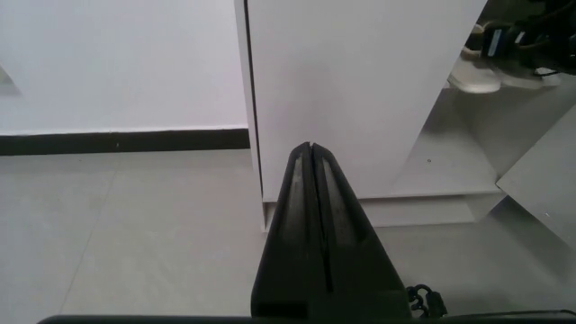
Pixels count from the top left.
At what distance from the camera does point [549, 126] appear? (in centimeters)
around 45.5 centimeters
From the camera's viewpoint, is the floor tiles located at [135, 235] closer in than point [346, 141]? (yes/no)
no
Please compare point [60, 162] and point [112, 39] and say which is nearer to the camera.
point [112, 39]
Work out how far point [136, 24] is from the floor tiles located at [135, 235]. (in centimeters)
around 42.6 centimeters
